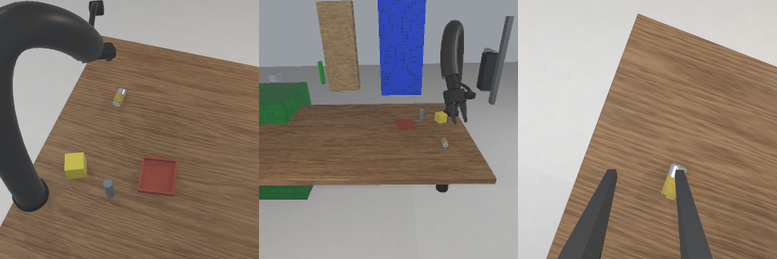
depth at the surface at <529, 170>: 89.6cm
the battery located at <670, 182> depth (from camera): 23.2cm
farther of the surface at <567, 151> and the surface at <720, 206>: the surface at <567, 151>
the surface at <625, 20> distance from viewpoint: 88.2cm
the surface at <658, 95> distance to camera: 25.7cm
